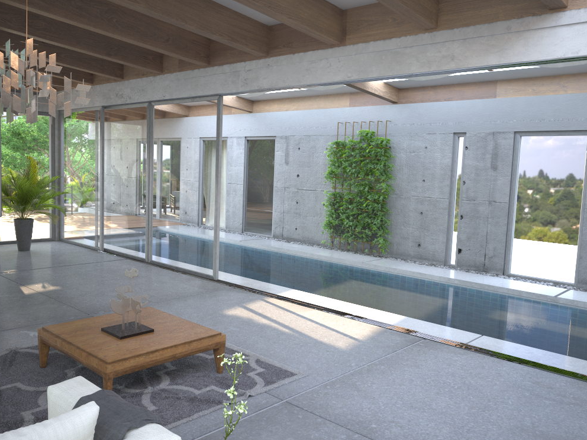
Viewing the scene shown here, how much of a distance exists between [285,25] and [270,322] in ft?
11.9

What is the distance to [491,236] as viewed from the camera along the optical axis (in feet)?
30.2

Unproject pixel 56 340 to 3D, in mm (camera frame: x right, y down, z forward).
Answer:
(-1816, 923, 4026)

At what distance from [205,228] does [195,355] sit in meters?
3.53

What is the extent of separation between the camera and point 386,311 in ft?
21.2

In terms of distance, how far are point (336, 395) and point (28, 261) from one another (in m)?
6.77

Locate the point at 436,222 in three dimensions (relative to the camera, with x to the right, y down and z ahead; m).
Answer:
(2.70, 0.05, 9.90)

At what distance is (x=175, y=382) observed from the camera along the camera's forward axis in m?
4.10

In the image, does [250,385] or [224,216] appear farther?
[224,216]

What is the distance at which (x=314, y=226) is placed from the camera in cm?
1193

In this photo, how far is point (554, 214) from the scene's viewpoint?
28.1 feet

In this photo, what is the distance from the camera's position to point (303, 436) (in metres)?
3.36

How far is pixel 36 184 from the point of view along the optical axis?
9840 mm

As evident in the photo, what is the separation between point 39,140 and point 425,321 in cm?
863

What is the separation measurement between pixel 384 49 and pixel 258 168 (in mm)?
7843

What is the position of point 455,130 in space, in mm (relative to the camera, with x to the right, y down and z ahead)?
(2956, -1637, 9577)

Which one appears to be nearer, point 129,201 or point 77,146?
point 129,201

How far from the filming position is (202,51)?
24.3 feet

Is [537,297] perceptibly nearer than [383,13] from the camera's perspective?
No

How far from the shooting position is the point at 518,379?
14.6 ft

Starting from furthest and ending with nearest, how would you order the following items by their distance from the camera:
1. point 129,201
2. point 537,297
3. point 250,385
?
point 129,201
point 537,297
point 250,385

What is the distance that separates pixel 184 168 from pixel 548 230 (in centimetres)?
602

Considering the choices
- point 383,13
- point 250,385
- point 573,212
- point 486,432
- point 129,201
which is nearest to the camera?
point 486,432
